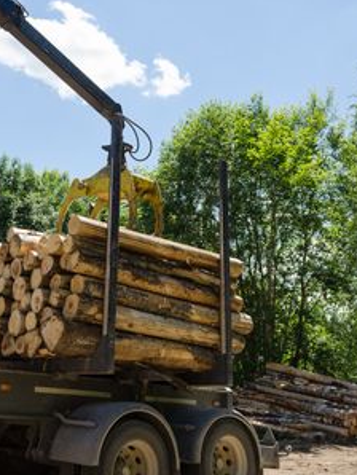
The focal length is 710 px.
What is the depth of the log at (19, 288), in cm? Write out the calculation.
Edge pixels: (20, 276), (19, 300)
Real span ≈ 25.6 cm
Span in the image = sqrt((20 - 19)^2 + (300 - 276)^2) = 24 px
Distance = focal length * real span / span in the image = 710 * 25.6 / 24 = 757.3 cm
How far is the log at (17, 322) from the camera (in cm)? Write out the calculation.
Edge pixels: (16, 309), (15, 336)
Real span ≈ 27.7 cm
Span in the image = sqrt((16 - 15)^2 + (336 - 309)^2) = 27 px
Distance = focal length * real span / span in the image = 710 * 27.7 / 27 = 728.4 cm
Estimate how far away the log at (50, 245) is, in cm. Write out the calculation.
Edge pixels: (38, 244), (63, 244)
Real span ≈ 25.0 cm
Span in the image = 63 - 38 = 25 px
Distance = focal length * real span / span in the image = 710 * 25.0 / 25 = 710.0 cm
